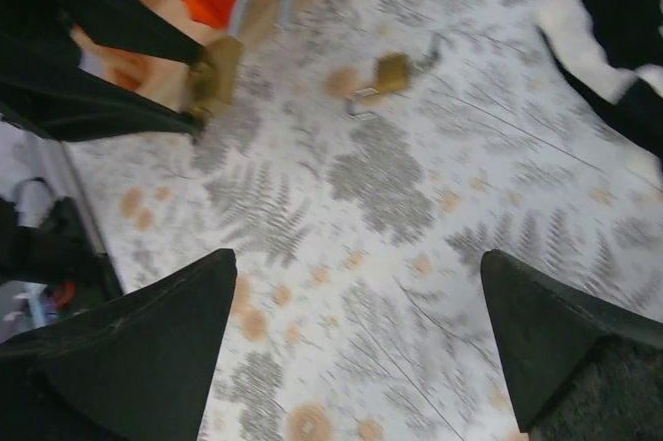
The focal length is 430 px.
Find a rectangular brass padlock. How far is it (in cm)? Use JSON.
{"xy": [393, 65], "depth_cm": 41.2}
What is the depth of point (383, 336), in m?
0.347
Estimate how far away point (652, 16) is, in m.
0.321
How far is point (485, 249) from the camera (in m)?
0.334
